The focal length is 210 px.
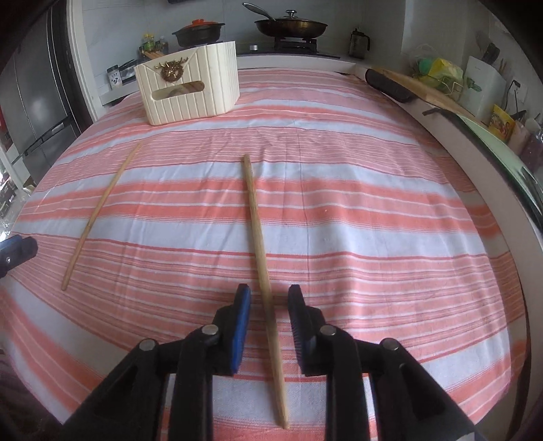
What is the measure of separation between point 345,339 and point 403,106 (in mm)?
489

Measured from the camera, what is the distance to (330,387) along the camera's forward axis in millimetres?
50

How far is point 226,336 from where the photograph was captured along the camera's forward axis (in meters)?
0.075

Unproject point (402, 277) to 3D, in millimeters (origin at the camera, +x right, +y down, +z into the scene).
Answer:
(100, 32, 129)

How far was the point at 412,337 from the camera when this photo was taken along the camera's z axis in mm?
102

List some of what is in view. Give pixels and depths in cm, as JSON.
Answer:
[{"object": "striped bench", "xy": [373, 220], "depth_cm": 15.9}, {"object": "cream holder", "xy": [190, 91], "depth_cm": 25.3}]

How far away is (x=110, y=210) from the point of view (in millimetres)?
175

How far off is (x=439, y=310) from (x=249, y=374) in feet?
0.463

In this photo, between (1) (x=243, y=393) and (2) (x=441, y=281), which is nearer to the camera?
(1) (x=243, y=393)

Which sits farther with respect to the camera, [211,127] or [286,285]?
[211,127]

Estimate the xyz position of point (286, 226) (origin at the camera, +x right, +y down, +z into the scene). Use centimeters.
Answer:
(1.5, -0.7, 15.9)

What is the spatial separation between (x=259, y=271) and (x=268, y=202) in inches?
2.52

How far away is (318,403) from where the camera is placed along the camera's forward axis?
0.274ft

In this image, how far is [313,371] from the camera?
6.5 centimetres

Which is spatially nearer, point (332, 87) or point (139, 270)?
point (139, 270)

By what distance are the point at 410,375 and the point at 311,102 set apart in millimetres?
387

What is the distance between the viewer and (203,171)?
0.663 ft

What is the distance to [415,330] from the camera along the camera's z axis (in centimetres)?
10.5
